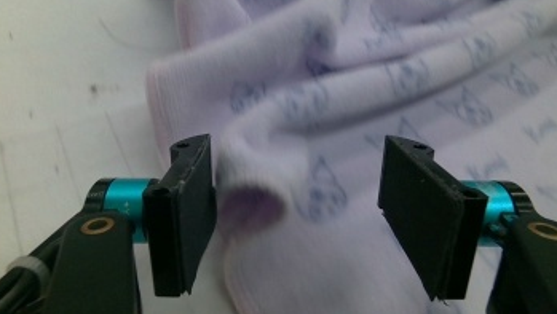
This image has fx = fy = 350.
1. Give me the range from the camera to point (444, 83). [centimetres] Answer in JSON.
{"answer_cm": 19.0}
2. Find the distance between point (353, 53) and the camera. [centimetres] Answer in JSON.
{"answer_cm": 17.6}
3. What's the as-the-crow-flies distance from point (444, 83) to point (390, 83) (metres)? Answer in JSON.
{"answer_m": 0.041}
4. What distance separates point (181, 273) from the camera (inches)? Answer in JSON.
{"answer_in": 2.9}
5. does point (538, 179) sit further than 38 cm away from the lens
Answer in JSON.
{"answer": false}
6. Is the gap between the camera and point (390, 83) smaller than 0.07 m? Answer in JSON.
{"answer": false}
